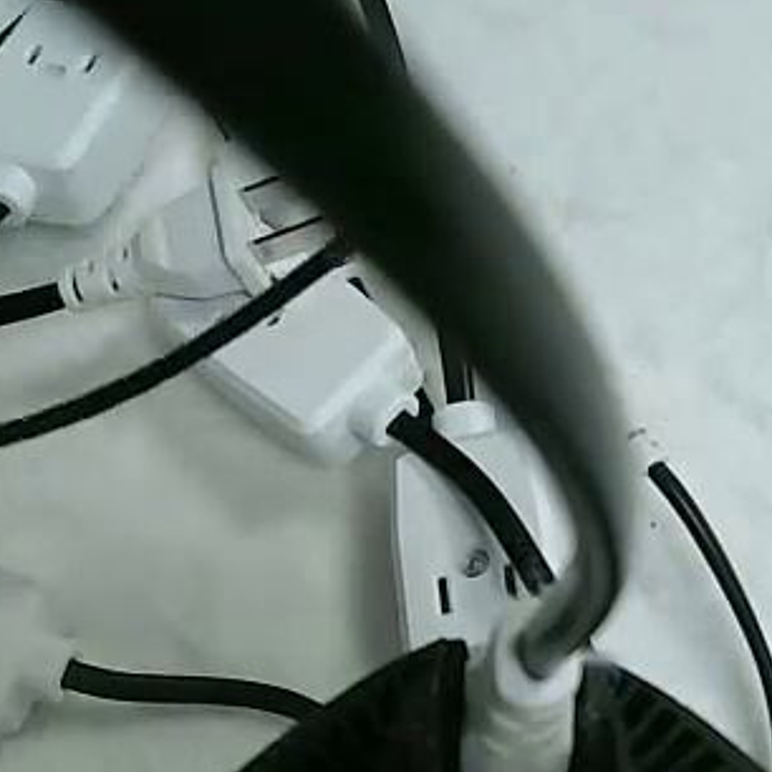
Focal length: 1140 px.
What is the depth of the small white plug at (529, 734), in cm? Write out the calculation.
Actual size ≈ 1.2 cm
Endpoints: (463, 730), (571, 737)
Size in the image = √((571 - 463)² + (737 - 730)²) = 108 px
Depth = focal length × actual size / size in the image = 1140 × 1.2 / 108 = 12.7 cm
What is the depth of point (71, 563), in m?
0.224
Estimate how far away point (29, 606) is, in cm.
20.8
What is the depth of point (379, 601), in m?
0.220
